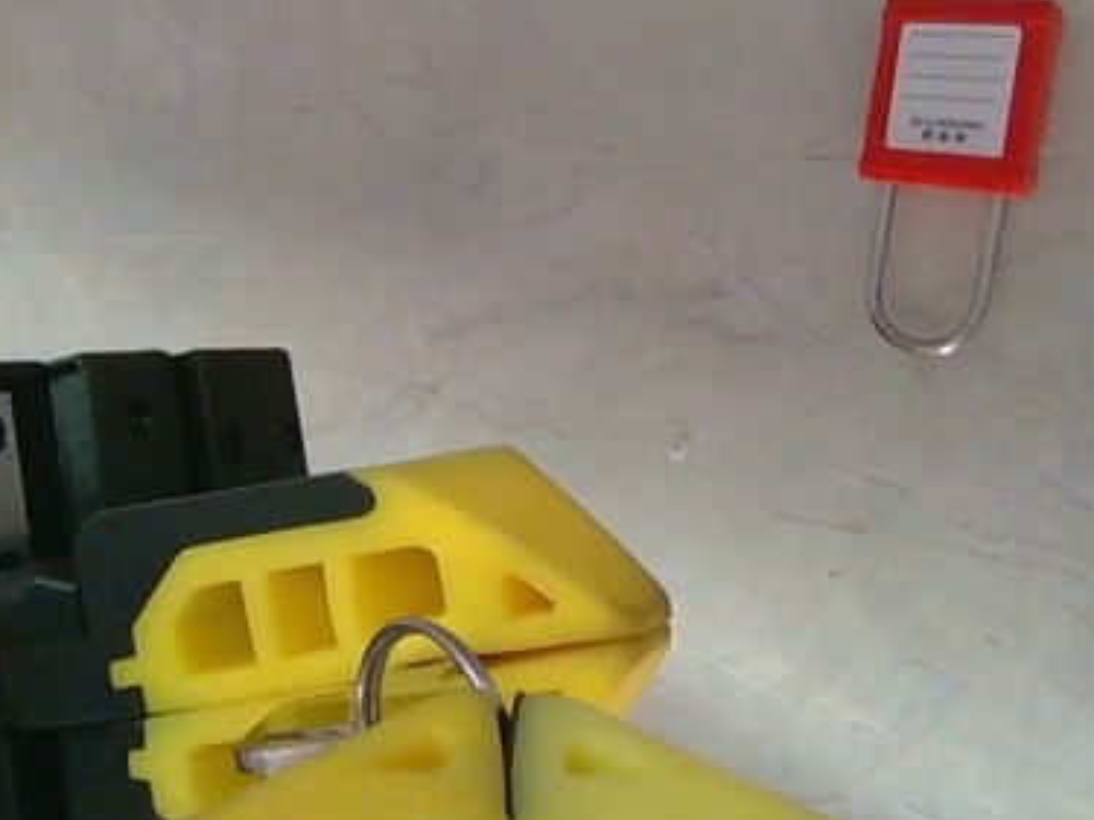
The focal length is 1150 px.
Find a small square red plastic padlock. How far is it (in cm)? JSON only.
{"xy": [964, 62], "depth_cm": 26.8}
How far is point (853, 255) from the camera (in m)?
0.30
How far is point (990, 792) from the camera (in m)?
0.29
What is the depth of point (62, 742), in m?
0.15
